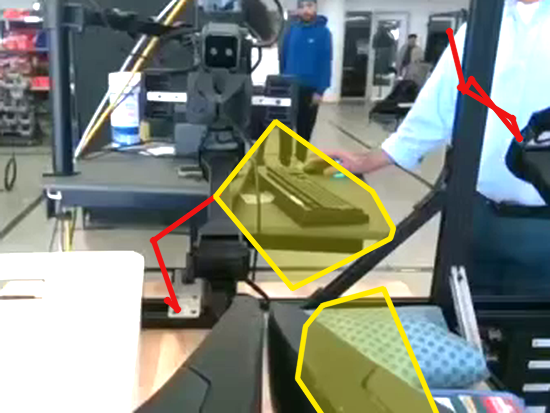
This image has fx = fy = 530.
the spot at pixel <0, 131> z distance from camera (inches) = 151.0
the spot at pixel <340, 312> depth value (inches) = 24.1
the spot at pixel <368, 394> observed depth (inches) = 2.6
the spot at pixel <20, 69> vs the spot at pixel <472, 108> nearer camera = spot at pixel <472, 108>
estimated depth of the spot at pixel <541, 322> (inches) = 26.5
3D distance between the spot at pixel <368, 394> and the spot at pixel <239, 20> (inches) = 21.7
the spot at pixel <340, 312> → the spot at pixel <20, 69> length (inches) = 152.4
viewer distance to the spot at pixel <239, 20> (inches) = 22.4
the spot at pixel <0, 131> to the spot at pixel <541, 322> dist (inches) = 159.0
